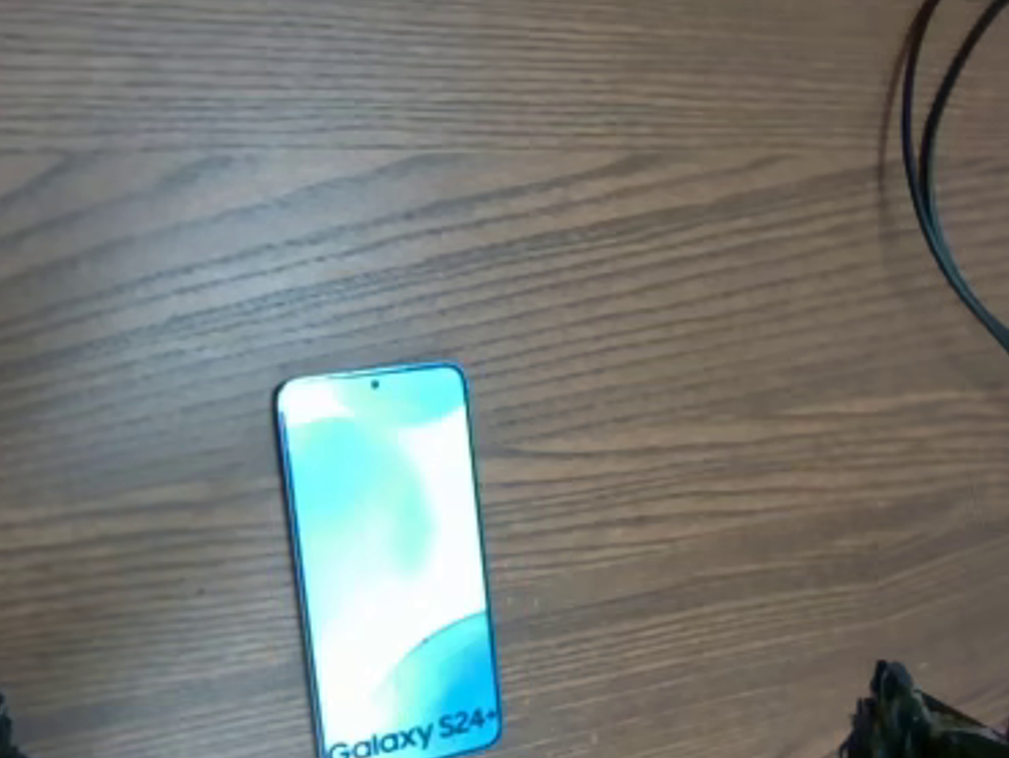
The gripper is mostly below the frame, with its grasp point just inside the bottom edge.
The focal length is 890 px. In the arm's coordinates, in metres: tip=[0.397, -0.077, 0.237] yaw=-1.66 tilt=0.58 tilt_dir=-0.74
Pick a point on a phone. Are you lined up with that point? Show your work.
Phone: pixel (372, 423)
Going straight down, the gripper lands at: (194, 500)
Offset right in the picture: about 0.065 m
Offset up in the picture: about 0.028 m
Picture right, in the arm's axes = (cos(yaw), sin(yaw)) = (cos(-1.66), sin(-1.66)) = (-0.089, -0.996)
Picture up, in the arm's axes = (-sin(yaw), cos(yaw)) = (0.996, -0.089)
Move = offset right * picture right + offset up * picture up = 0.065 * (-0.089, -0.996) + 0.028 * (0.996, -0.089) = (0.022, -0.067) m
Target = tip + move = (0.397, -0.077) + (0.022, -0.067) = (0.419, -0.144) m
Distance to move = sqrt(0.022^2 + (-0.067)^2) = 0.071 m
Lined up (within 0.02 m)? 0.071 >= 0.02, so no
